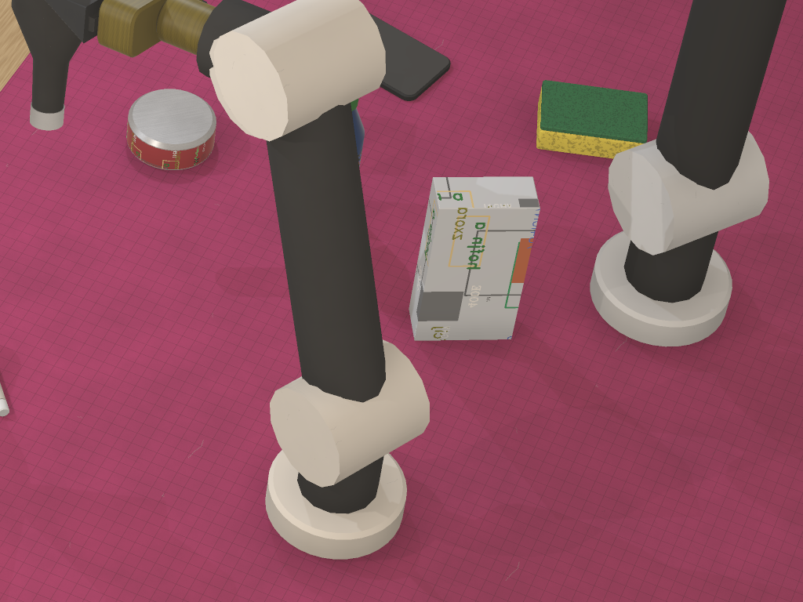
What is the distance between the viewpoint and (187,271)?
2.803 metres

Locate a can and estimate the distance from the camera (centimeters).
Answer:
(171, 129), 288.0 centimeters

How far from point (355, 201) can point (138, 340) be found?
0.400 metres

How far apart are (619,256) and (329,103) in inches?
22.36

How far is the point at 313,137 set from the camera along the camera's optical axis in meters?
2.362

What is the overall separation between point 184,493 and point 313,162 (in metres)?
0.391

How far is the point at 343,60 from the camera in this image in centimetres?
233.6

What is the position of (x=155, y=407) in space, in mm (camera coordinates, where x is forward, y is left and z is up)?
(2684, 219, -96)

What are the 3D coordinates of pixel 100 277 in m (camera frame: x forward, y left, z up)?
(2.784, 0.278, 0.021)

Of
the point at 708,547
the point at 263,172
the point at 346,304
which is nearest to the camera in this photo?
the point at 346,304

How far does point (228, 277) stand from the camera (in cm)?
280.4

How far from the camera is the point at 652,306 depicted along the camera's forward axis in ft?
9.179

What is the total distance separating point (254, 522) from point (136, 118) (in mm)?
476

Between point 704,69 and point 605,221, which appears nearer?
point 704,69

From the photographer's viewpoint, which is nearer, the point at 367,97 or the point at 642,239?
the point at 642,239

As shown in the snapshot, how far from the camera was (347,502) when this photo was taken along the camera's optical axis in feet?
8.440

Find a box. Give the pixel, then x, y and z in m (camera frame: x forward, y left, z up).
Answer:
[473, 258], at (2.705, -0.065, 0.038)

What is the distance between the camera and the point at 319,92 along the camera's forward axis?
2.328 metres

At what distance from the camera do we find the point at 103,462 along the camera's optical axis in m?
2.634
